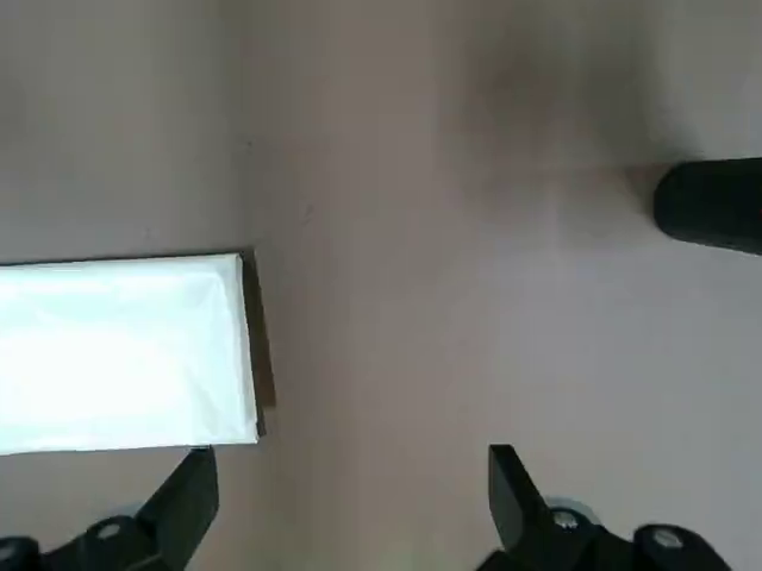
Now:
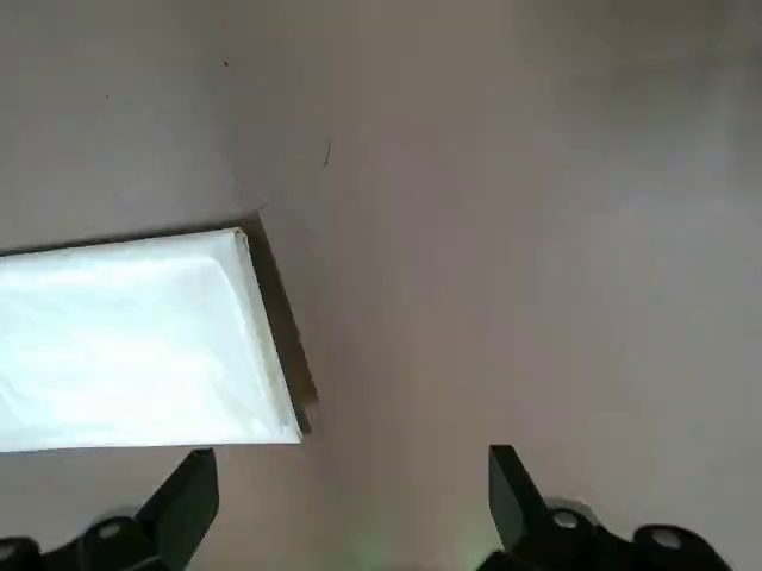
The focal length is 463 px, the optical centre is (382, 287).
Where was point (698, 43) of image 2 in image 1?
[534, 165]
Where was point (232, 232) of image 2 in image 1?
[233, 257]
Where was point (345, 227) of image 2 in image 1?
[316, 263]
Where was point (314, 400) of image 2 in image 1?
[273, 406]
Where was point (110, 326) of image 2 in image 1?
[110, 335]
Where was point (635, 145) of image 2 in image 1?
[505, 220]
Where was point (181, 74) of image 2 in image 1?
[215, 150]
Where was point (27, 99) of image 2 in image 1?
[95, 155]
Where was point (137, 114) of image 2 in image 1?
[176, 173]
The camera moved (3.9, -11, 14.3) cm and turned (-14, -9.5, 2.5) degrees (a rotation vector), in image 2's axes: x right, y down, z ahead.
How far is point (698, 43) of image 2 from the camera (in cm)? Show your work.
Match in image 1: (534, 165)
Lens distortion: small
With the camera's turn undone = (534, 165) rotated by (14, 9.5, -2.5) degrees = (639, 7)
Disparity in x = 639 − 698 = -59 px
Pixels from centre = 639 − 382 = 257 px
Depth = (focal length × move right − pixels from centre × move ahead) ÷ disparity = (463 × 3.9 − 257 × 14.3) ÷ (-59) = (1805.7 − 3675.1) ÷ (-59) = -1869.4 ÷ (-59) = 31.7 cm
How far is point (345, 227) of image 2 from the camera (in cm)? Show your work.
Match in image 1: (316, 263)
Lens distortion: small
With the camera's turn undone = (316, 263) rotated by (14, 9.5, -2.5) degrees = (389, 148)
Disparity in y = 148 − 227 = -79 px
Pixels from centre = 148 − 287 = -139 px
Depth = (focal length × move down − pixels from centre × move ahead) ÷ disparity = (463 × (-11) − (-139) × 14.3) ÷ (-79) = (-5093 − (-1987.7)) ÷ (-79) = -3105.3 ÷ (-79) = 39.3 cm
